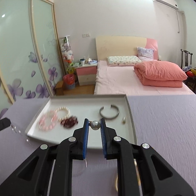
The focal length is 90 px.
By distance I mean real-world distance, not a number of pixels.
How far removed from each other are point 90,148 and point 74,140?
13.3cm

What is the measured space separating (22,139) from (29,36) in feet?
4.957

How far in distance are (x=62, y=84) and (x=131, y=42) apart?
5.683 ft

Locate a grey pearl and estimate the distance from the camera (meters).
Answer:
(95, 125), 0.118 meters

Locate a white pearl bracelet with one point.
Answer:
[63,110]

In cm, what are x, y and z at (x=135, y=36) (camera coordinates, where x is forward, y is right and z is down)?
(165.4, 88.3, -139.7)

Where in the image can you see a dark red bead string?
(69, 120)

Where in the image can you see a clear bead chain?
(17, 131)

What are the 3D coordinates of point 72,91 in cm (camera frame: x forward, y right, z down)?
(191.6, -53.3, -13.9)

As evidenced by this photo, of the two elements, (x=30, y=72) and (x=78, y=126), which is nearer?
(x=78, y=126)

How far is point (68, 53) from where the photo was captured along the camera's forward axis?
5.924 feet

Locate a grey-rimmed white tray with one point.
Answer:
(130, 108)

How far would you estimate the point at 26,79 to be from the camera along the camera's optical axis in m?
1.013

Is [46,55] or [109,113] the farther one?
[46,55]

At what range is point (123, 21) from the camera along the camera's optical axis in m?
1.477

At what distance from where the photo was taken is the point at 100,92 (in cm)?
99.1

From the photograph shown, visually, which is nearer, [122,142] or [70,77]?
[122,142]

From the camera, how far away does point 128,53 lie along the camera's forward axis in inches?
72.60

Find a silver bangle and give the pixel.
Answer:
[109, 112]

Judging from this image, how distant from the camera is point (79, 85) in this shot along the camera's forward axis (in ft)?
6.882

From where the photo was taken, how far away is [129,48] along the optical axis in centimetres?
177.7

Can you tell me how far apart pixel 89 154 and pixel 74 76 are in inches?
75.75

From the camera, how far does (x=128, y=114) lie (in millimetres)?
276
